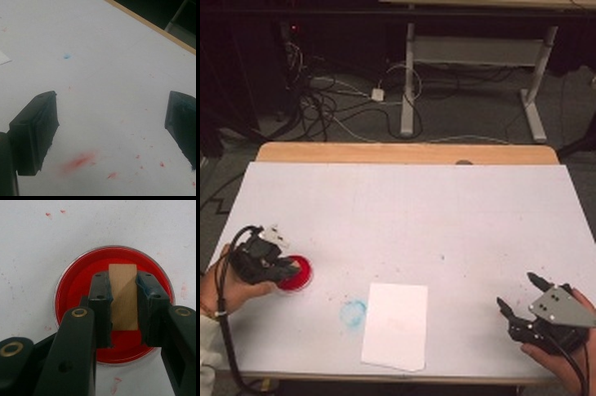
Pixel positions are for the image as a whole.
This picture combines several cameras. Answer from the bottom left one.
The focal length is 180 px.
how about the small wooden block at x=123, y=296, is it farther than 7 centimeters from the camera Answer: yes
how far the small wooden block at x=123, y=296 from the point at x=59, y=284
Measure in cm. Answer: 4.4
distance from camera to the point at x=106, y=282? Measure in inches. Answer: 3.8
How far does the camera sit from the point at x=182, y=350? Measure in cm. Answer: 6.2
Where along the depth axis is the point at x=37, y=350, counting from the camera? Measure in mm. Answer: 69
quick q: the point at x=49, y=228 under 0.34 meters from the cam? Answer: yes
